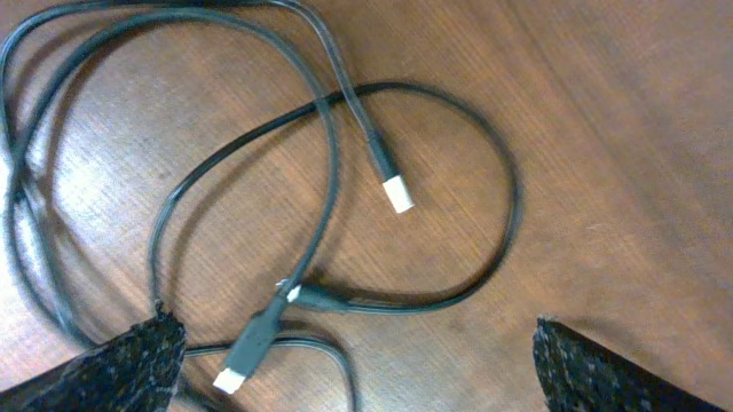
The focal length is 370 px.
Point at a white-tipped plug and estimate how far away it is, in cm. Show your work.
Position in the image: (395, 187)
Opposite edges: (390, 178), (406, 209)
Apparent size = sqrt((406 - 390)^2 + (209 - 178)^2) = 35 px
True size: about 1.4 cm
Depth = focal length * true size / apparent size = 370 * 1.4 / 35 = 14.8 cm
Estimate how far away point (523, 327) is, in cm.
15.6
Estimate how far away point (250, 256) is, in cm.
14.4
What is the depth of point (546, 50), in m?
0.154
